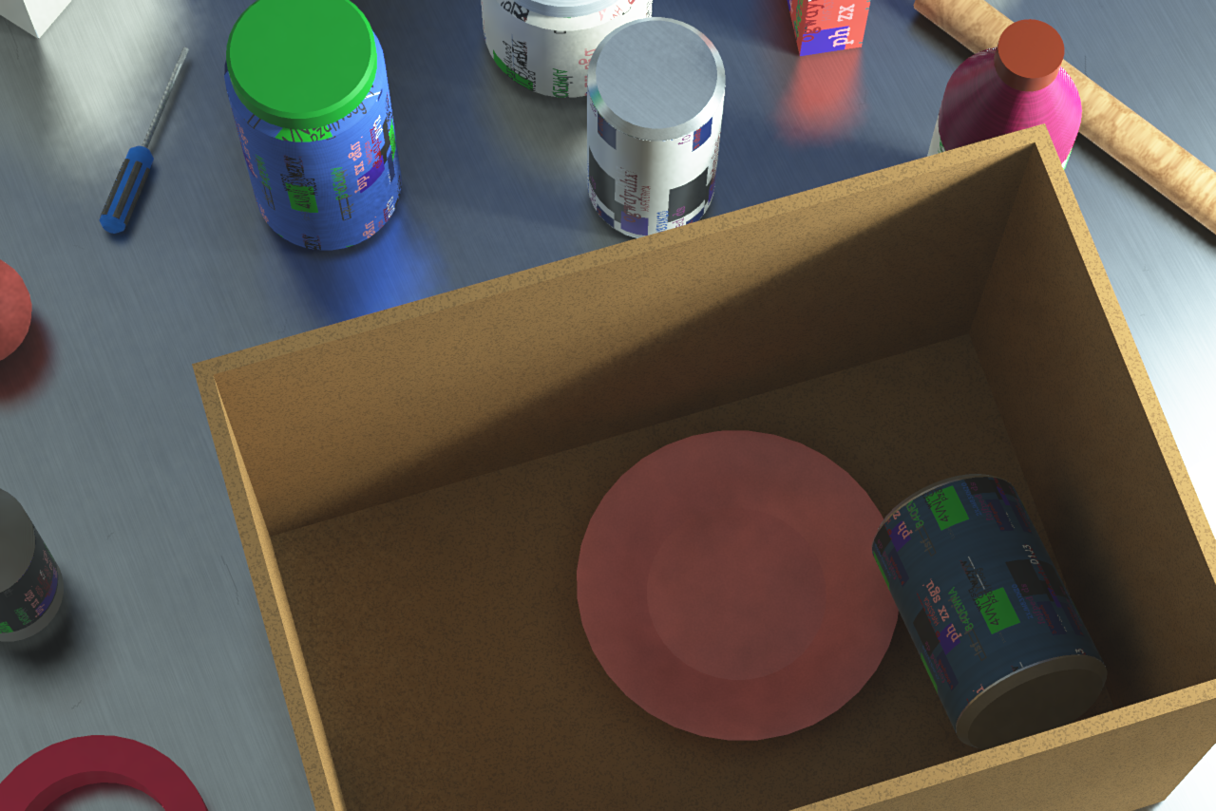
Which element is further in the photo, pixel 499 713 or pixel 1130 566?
pixel 499 713

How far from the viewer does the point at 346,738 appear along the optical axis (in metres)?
1.297

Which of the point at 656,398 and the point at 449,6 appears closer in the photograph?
the point at 656,398

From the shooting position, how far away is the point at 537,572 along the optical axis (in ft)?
4.356

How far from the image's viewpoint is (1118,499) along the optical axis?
47.26 inches

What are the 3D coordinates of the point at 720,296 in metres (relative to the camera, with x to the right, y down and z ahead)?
(0.051, -0.049, 1.225)

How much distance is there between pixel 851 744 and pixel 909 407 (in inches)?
6.92

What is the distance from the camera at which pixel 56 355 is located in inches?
53.93

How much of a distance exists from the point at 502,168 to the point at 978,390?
27.1cm

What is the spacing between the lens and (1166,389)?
1.368m

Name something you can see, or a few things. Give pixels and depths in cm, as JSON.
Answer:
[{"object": "screwdriver", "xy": [135, 169], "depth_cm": 139.1}, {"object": "plate", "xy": [735, 585], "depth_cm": 132.2}]

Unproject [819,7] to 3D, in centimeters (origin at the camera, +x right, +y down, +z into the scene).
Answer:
(10.8, -20.3, 138.6)

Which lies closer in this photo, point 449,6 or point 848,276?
point 848,276

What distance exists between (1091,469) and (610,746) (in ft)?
0.868

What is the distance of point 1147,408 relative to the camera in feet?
3.701

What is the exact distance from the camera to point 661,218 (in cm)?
136.8

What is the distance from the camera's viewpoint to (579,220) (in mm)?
1399

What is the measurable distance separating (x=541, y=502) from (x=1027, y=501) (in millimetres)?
241
